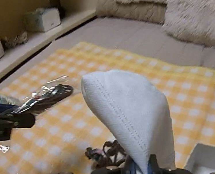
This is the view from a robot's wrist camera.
Prompt: Give me the range from the camera to the spot at pixel (99, 161). Reply in plain English.
Response: From the viewpoint of this photo, the spot at pixel (99, 161) is 29.1 cm away.

Prompt: Now find how far the bag at (51, 93) is from the white face mask at (129, 113). Reply in plain English.
Response: The vector from the white face mask at (129, 113) to the bag at (51, 93) has a length of 17.8 cm.

Prompt: I'm wondering how far the spot at pixel (91, 166) is from the spot at pixel (52, 60). Reply in plain English.
Response: Straight-line distance, the spot at pixel (52, 60) to the spot at pixel (91, 166): 40.9 cm.

Prompt: the camera and the white face mask at (129, 113) more than 22 cm apart?
Response: No

Prompt: Length of the straight line joining the spot at pixel (182, 70) and the spot at pixel (99, 161)? Reply in plain English.
Response: Measured in 3D, the distance from the spot at pixel (182, 70) to the spot at pixel (99, 161) is 34.2 cm.

Prompt: What's the as-the-crow-flies distance from the spot at pixel (149, 60) to the spot at pixel (98, 17)? Reply in plain English.
Response: The Euclidean distance from the spot at pixel (149, 60) to the spot at pixel (98, 17) measures 47.8 cm.

